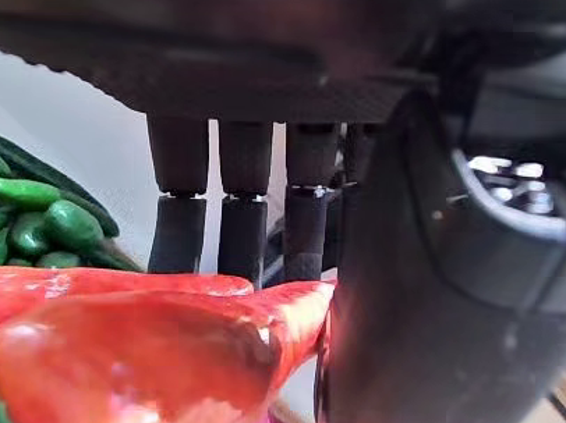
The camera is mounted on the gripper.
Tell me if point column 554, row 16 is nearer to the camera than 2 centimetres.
no
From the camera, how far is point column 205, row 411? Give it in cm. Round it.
6 centimetres
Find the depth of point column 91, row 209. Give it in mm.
587 millimetres
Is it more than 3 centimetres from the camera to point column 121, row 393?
yes
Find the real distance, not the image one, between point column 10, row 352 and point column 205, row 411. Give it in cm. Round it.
3 centimetres
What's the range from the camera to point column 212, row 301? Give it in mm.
75 millimetres
